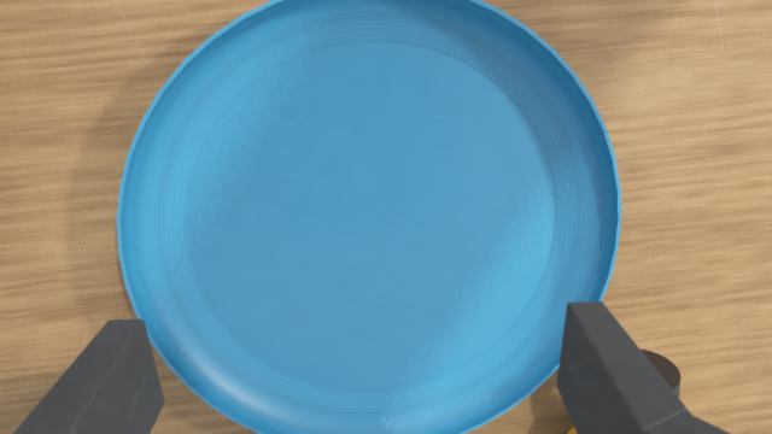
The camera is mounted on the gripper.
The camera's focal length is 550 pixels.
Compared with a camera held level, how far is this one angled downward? 71°.
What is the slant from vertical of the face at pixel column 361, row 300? 90°.
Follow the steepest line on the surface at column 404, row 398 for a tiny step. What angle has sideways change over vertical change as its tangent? 67°.
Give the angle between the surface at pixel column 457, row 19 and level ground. 36°.
